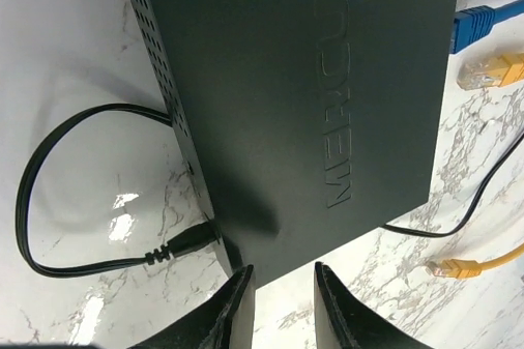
the yellow plug at 504,69 depth along approach from fingertips: 10 cm
lateral move to align with the yellow plug at 504,69: 10 cm to the right
